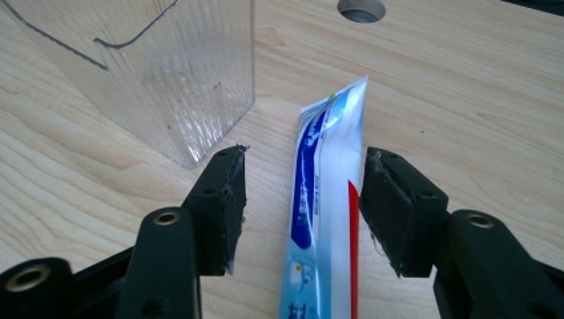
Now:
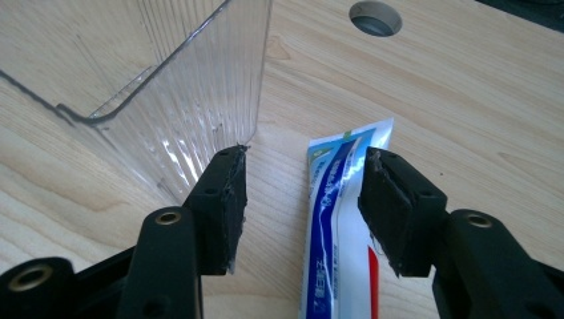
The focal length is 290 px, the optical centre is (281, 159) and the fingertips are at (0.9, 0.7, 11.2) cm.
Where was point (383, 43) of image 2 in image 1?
[368, 28]
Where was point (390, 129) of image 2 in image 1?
[364, 85]
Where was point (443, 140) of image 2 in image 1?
[424, 104]
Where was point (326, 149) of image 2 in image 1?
[313, 110]
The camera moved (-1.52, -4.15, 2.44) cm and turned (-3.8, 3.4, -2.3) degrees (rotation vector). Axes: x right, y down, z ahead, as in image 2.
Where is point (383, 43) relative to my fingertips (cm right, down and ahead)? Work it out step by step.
In image 1: (368, 28)
Lens distortion: small
Corrected for the turn = (368, 28) rotated by (3.8, -3.4, 2.3) degrees = (358, 10)
Shift in y = 10 - 43 = -33 px
Pixels from centre = 10 - 159 = -149 px
Depth = (focal length · move down - pixels from centre · move ahead) / shift = (290 · (-4.15) - (-149) · 2.44) / (-33) = (-1203.5 - (-363.56)) / (-33) = -839.94 / (-33) = 25.5 cm
Right of the camera = (x - centre x) · depth / focal length = (383 - 281) · 25.5 / 290 = 9.0 cm
Down from the camera = (y - centre y) · depth / focal length = (43 - 159) · 25.5 / 290 = -10.2 cm
From the fingertips = (right, down, depth) - fingertips = (9.0, -10.2, 25.5) - (0.9, 0.7, 11.2) = (8.1, -10.9, 14.3) cm
Between the fingers? no
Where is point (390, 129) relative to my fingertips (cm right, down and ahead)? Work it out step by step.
In image 1: (364, 85)
Lens distortion: small
Corrected for the turn = (364, 85) rotated by (3.8, -3.4, 2.3) degrees = (350, 69)
Shift in y = 69 - 129 = -60 px
Pixels from centre = 69 - 159 = -90 px
Depth = (focal length · move down - pixels from centre · move ahead) / shift = (290 · (-4.15) - (-90) · 2.44) / (-60) = (-1203.5 - (-219.6)) / (-60) = -983.9 / (-60) = 16.4 cm
Right of the camera = (x - centre x) · depth / focal length = (390 - 281) · 16.4 / 290 = 6.2 cm
Down from the camera = (y - centre y) · depth / focal length = (129 - 159) · 16.4 / 290 = -1.7 cm
From the fingertips = (right, down, depth) - fingertips = (6.2, -1.7, 16.4) - (0.9, 0.7, 11.2) = (5.3, -2.4, 5.2) cm
Between the fingers? no
